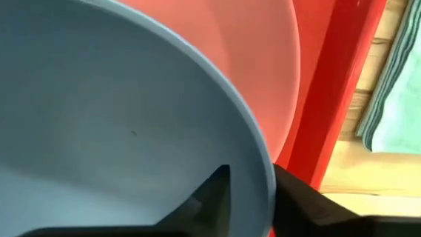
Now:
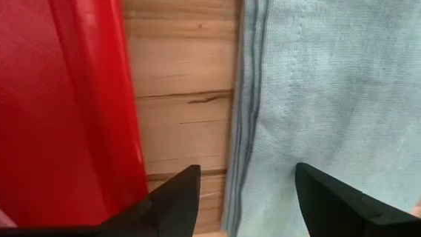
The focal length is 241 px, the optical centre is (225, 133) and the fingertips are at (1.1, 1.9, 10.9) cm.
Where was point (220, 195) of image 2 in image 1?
[361, 110]
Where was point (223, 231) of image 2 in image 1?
[358, 137]
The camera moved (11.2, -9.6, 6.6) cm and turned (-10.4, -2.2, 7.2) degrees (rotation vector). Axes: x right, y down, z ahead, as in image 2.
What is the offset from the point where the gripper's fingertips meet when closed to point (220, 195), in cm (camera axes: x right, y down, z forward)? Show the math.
Same point in image 1: (361, 110)
Lens distortion: small
Corrected for the turn = (361, 110) rotated by (10.4, 2.2, -7.2) degrees = (372, 45)
Shift in x = 372 - 220 = 152 px
Pixels from centre = 372 - 225 = 147 px
Depth = (focal length · move right - pixels from centre · move ahead) / shift = (241 · 11.2 - 147 · 6.6) / 152 = (2699.2 - 970.2) / 152 = 1729 / 152 = 11.4 cm
Right of the camera = (x - centre x) · depth / focal length = (220 - 225) · 11.4 / 241 = -0.2 cm
Down from the camera = (y - centre y) · depth / focal length = (195 - 133) · 11.4 / 241 = 2.9 cm
Offset = (right, down, depth) - fingertips = (-0.2, 2.9, 11.4) - (1.1, 1.9, 10.9) = (-1.3, 1.0, 0.5) cm
Is that point where the fingertips would close? maybe
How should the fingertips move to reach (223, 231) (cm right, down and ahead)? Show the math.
Same point in image 1: (358, 137)
Lens distortion: small
Corrected for the turn = (358, 137) rotated by (10.4, 2.2, -7.2) degrees = (370, 74)
Shift in y = 74 - 231 = -157 px
Pixels from centre = 74 - 133 = -59 px
Depth = (focal length · move down - pixels from centre · move ahead) / shift = (241 · (-9.6) - (-59) · 6.6) / (-157) = (-2313.6 - (-389.4)) / (-157) = -1924.2 / (-157) = 12.3 cm
Right of the camera = (x - centre x) · depth / focal length = (223 - 225) · 12.3 / 241 = -0.1 cm
Down from the camera = (y - centre y) · depth / focal length = (231 - 133) · 12.3 / 241 = 5.0 cm
Offset = (right, down, depth) - fingertips = (-0.1, 5.0, 12.3) - (1.1, 1.9, 10.9) = (-1.2, 3.1, 1.4) cm
Is that point where the fingertips would close? no
